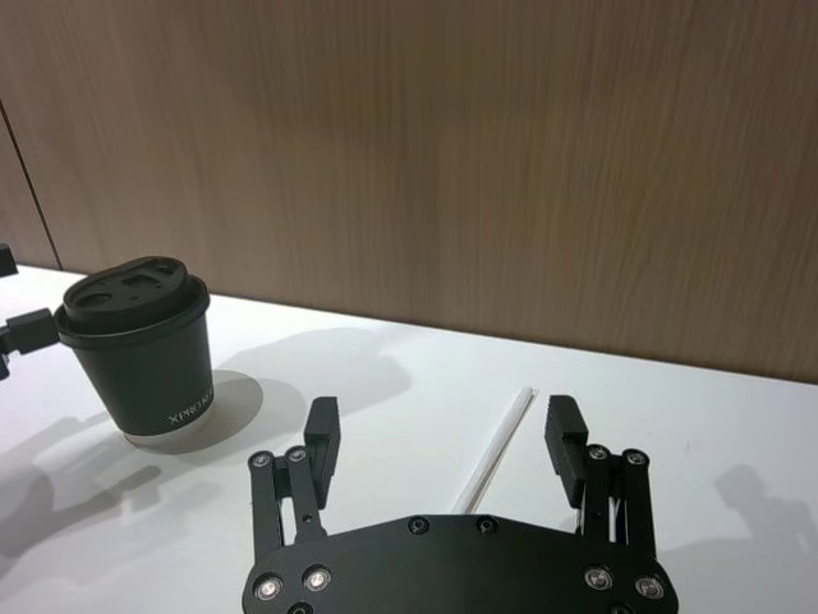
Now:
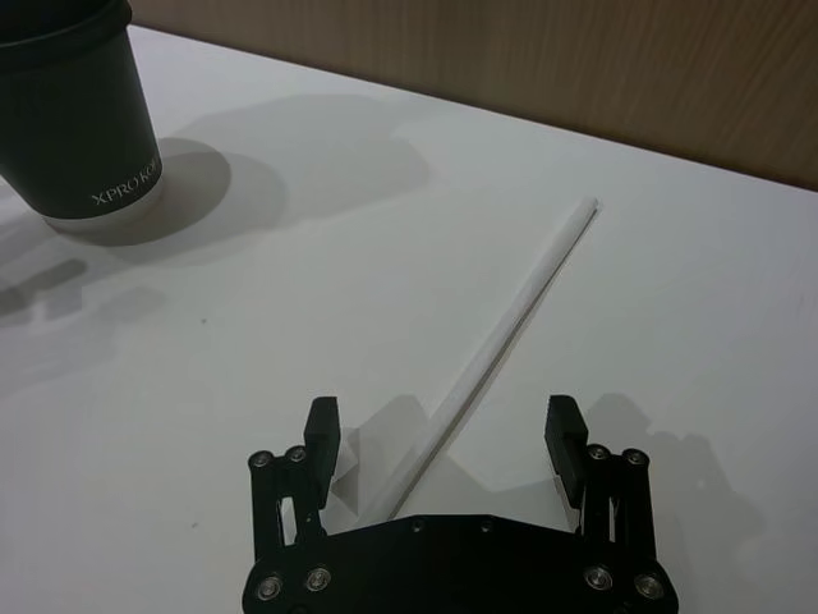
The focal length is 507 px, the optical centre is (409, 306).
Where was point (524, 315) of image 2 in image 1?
[485, 477]
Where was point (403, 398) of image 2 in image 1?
hidden
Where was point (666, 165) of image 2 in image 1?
[582, 357]
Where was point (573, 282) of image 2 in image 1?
[520, 449]
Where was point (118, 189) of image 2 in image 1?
[187, 411]
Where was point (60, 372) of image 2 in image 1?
[146, 549]
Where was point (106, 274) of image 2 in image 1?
[175, 474]
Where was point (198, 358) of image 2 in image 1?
[248, 530]
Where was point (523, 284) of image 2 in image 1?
[483, 455]
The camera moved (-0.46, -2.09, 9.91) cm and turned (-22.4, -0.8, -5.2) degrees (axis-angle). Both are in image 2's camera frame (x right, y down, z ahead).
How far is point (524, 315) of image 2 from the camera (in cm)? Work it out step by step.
Same point in image 1: (485, 477)
Lens distortion: small
Corrected for the turn = (485, 477) rotated by (22.4, 0.8, 5.2) degrees = (482, 279)
Parallax in x = 482 - 524 = -42 px
Pixels from centre = 482 - 409 = 73 px
Depth = (focal length × move right - pixels from centre × move ahead) / parallax = (507 × (-0.46) - 73 × 9.91) / (-42) = (-233.22 - 723.43) / (-42) = -956.65 / (-42) = 22.8 cm
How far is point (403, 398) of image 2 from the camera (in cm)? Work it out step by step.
Same point in image 1: hidden, so can't triangulate
Estimated depth ≈ 19.9 cm
